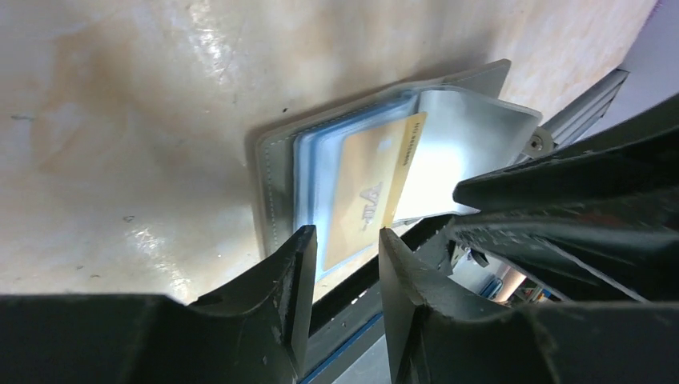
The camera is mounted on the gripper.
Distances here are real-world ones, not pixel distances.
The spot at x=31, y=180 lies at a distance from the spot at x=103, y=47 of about 3.7 cm.
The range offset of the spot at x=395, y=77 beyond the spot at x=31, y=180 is 7.2 cm.
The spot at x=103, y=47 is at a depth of 7.9 cm.
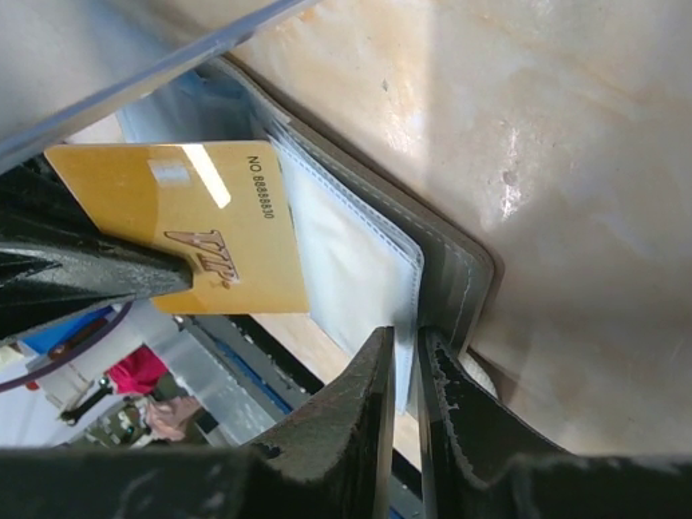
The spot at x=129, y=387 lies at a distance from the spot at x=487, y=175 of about 313.4 cm.
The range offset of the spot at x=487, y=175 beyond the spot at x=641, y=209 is 2.2 cm.
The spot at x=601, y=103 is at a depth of 7.4 cm.
